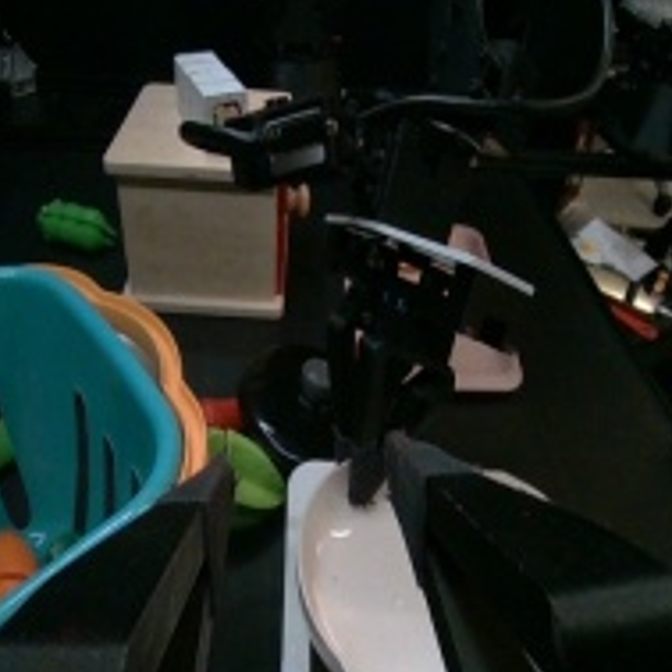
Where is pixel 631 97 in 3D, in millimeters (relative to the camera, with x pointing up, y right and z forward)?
(212, 350, 696)

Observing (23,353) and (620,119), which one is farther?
(620,119)

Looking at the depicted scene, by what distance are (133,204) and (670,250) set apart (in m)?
0.85

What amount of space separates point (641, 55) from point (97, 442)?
0.70 meters

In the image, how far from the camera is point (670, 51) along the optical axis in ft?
2.23

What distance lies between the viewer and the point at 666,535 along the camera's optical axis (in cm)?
39.6

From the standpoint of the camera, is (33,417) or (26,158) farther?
(26,158)

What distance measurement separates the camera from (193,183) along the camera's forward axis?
1.563 feet

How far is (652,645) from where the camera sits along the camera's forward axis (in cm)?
7.2

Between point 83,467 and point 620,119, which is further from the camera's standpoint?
point 620,119

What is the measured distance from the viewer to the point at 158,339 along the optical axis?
0.930 ft

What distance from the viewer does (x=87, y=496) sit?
12.75 inches

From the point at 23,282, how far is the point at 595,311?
51.1cm

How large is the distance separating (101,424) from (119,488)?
0.03m

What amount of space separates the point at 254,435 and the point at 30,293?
0.533 ft

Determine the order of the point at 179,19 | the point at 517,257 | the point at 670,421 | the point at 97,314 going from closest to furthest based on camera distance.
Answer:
1. the point at 97,314
2. the point at 670,421
3. the point at 517,257
4. the point at 179,19

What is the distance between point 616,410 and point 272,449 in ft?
0.96

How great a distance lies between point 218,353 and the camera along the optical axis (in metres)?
0.49

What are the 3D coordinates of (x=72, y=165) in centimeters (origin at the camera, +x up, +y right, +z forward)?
(16.8, -34.5, 71.8)

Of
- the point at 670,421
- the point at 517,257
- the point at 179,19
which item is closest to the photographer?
the point at 670,421

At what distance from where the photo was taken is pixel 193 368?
0.47m

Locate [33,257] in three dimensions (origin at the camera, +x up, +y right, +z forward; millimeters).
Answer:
(62, -320, 573)

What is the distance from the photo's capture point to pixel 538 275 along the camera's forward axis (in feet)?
2.00
